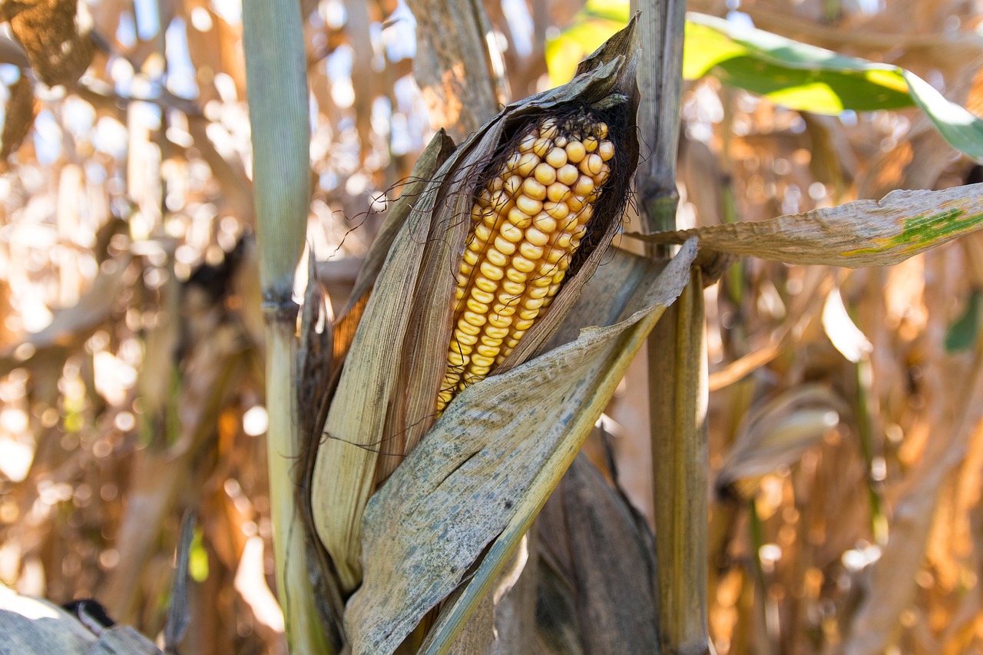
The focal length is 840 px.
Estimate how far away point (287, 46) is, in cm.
38.9
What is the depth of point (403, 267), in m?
0.345
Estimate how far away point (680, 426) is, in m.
0.384
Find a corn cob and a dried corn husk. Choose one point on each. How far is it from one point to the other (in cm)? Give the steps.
Corn cob: pixel (522, 244), depth ~ 32.4 cm
Dried corn husk: pixel (425, 309), depth ~ 35.3 cm
Offset across the image ~ 4.6 cm
Depth offset = 35.3 - 32.4 = 2.9 cm
Distance = sqrt(offset across the image**2 + depth offset**2) = sqrt(4.6**2 + 2.9**2) = 5.4 cm
